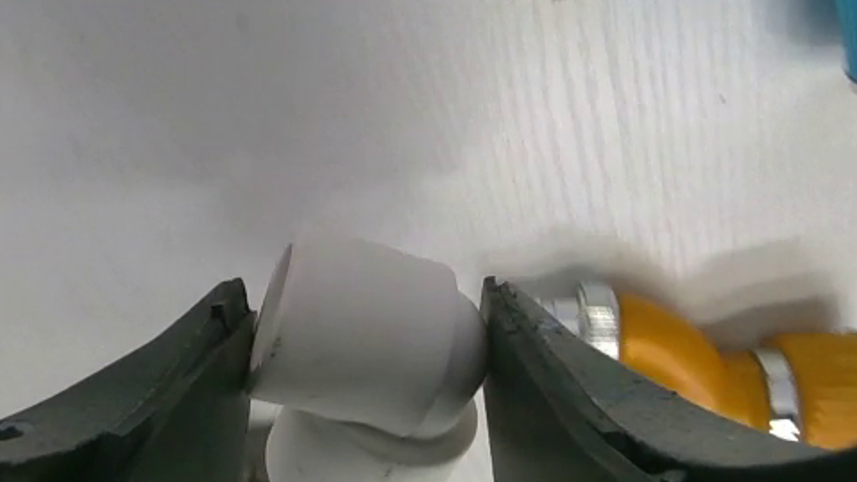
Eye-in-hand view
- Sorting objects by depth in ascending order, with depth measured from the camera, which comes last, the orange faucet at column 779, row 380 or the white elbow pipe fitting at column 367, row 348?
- The orange faucet.
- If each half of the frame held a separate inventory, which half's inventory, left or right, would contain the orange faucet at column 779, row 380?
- Right.
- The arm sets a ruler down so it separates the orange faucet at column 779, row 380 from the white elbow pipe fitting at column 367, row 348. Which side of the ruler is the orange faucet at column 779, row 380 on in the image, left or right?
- Right.
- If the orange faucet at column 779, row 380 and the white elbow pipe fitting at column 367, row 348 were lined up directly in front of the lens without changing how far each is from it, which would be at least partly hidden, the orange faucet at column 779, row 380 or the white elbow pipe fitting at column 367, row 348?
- The orange faucet.
